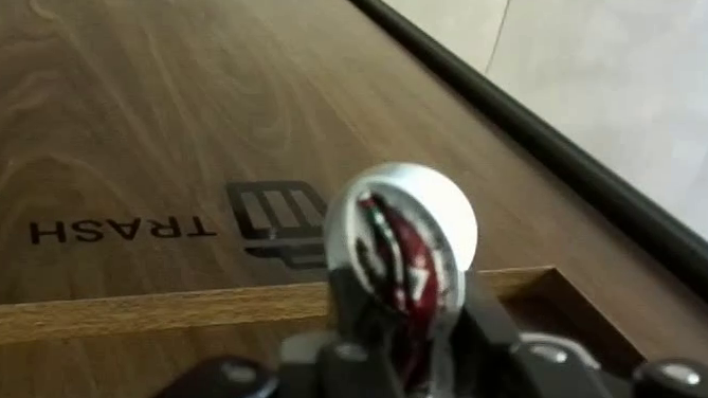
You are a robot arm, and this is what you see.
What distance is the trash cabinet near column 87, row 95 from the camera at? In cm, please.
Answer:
Approximately 45.1cm
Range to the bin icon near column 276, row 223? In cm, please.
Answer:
Approximately 37.6cm
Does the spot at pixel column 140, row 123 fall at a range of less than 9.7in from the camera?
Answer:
No
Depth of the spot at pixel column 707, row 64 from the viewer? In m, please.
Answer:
Approximately 0.718m
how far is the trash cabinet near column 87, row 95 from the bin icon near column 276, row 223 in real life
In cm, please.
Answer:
Approximately 16.0cm
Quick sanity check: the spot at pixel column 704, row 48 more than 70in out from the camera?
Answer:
No
